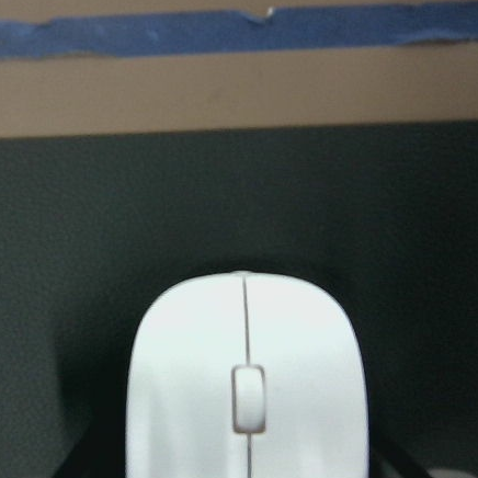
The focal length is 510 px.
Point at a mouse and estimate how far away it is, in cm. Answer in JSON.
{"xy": [246, 405], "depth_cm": 11.9}
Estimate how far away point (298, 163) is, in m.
0.134
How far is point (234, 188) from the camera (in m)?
0.135
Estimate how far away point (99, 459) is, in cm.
12.3
